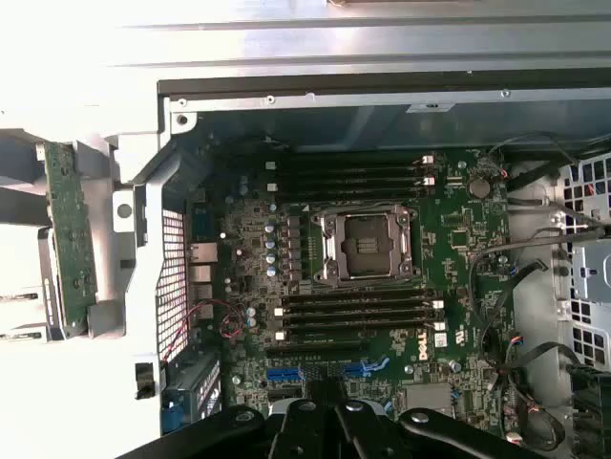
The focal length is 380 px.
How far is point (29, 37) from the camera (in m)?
0.38
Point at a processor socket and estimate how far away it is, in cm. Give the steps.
Position in the image: (366, 239)
Opposite edges: (324, 247), (410, 243)
Size in the image = sqrt((410 - 324)**2 + (247 - 243)**2) = 86 px
True size ~ 8.2 cm
Depth = focal length * true size / size in the image = 380 * 8.2 / 86 = 36.2 cm
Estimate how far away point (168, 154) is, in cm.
22.5
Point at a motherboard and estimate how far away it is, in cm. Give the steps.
Position in the image: (342, 252)
Opposite edges: (189, 279), (466, 291)
Size in the image = sqrt((466 - 189)**2 + (291 - 279)**2) = 277 px
True size ~ 26.1 cm
Depth = focal length * true size / size in the image = 380 * 26.1 / 277 = 35.8 cm
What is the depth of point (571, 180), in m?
0.37
